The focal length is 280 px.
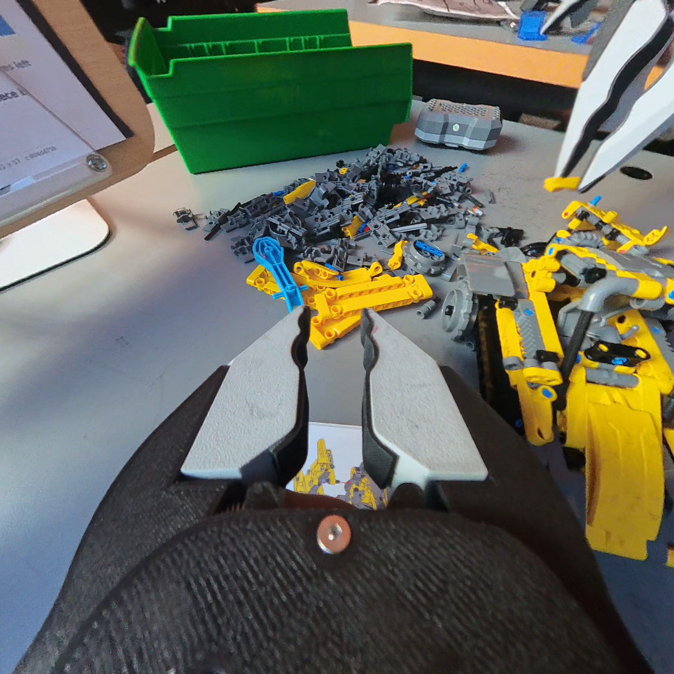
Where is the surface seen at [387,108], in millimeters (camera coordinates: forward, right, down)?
(349, 63, -282)

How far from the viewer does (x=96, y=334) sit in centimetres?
21.2

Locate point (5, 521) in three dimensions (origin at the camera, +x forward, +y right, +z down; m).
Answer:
(0.146, -0.171, 0.095)

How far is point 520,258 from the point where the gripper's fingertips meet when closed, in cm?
13.8

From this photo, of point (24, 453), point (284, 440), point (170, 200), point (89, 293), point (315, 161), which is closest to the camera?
point (284, 440)

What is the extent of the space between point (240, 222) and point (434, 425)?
0.913ft

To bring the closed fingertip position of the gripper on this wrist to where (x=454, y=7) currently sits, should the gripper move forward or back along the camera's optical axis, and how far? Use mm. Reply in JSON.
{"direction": "forward", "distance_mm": 284}

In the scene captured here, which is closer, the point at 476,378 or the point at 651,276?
the point at 651,276

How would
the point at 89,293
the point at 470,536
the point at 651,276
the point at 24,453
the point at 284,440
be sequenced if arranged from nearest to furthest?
the point at 470,536
the point at 284,440
the point at 651,276
the point at 24,453
the point at 89,293

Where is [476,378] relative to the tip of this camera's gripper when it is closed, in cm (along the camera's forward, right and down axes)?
(4.0, 9.5, 4.3)

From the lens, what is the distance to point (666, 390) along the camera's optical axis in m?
0.131

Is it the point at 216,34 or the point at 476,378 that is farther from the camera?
the point at 216,34

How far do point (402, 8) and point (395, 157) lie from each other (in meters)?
0.406

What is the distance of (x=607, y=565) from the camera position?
137mm

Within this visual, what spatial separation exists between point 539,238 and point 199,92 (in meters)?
0.366

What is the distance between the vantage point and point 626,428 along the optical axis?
0.123 m

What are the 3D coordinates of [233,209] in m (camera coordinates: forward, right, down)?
(0.299, -0.109, -0.134)

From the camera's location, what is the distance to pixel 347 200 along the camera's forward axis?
0.952ft

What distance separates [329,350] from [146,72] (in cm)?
32.7

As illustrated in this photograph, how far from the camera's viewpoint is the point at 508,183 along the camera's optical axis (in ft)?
1.106

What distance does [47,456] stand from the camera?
0.164 m

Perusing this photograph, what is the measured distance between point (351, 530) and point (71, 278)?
314mm

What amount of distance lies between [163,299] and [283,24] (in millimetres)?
450

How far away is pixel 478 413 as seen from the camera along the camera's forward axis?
0.078 m

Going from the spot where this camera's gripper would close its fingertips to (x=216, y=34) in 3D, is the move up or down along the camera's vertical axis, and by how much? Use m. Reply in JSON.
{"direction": "up", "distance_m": 0.399}

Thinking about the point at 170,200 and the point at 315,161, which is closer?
the point at 170,200

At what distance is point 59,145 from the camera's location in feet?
0.656
